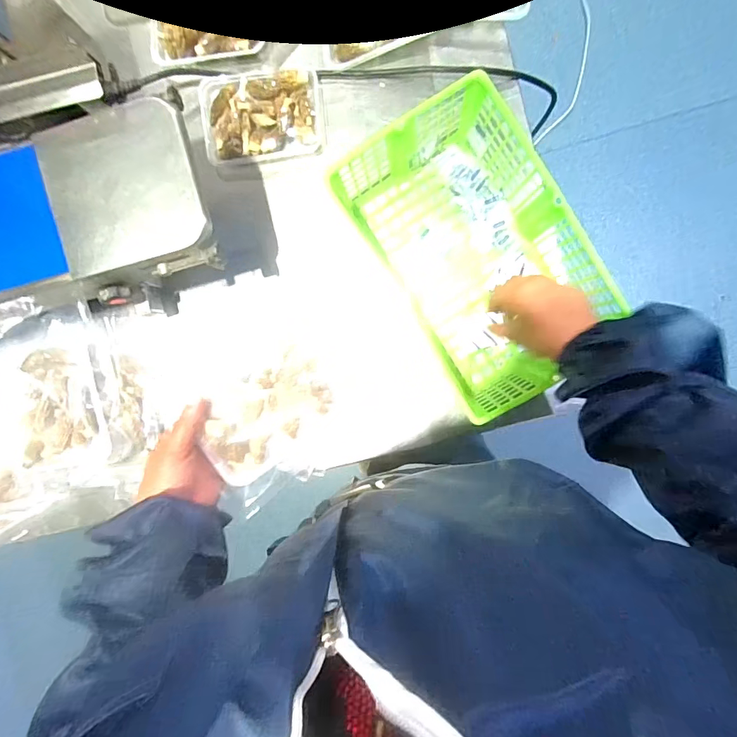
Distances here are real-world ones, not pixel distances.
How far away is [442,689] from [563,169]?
1.526 m

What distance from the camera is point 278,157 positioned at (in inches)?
23.33

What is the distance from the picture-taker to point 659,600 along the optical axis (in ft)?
0.583

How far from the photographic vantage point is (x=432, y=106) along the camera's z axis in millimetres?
480

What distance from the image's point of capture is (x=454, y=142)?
569mm

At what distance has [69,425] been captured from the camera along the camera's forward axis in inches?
21.58

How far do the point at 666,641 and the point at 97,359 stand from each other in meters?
0.618

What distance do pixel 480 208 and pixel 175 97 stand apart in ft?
1.234

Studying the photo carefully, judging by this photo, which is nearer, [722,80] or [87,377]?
[87,377]

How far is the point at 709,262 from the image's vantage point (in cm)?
132.6

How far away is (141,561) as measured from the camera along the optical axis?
13.53 inches

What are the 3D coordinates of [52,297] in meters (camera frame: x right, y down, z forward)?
(-0.400, -0.089, 0.538)

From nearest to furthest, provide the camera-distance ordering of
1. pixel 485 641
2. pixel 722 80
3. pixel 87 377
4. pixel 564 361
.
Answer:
1. pixel 485 641
2. pixel 564 361
3. pixel 87 377
4. pixel 722 80

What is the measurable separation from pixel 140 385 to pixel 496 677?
54.7 cm

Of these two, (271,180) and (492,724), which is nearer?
(492,724)

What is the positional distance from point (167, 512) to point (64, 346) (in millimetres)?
331

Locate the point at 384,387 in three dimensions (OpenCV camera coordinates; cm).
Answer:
(2.4, 2.8, 63.5)

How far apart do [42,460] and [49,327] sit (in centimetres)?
17.4

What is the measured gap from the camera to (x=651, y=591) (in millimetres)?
182

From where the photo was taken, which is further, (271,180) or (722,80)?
(722,80)

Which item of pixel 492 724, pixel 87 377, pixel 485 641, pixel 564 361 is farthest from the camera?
pixel 87 377

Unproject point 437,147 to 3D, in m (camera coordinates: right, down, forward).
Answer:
(0.091, -0.293, 0.565)

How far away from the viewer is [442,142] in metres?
0.563
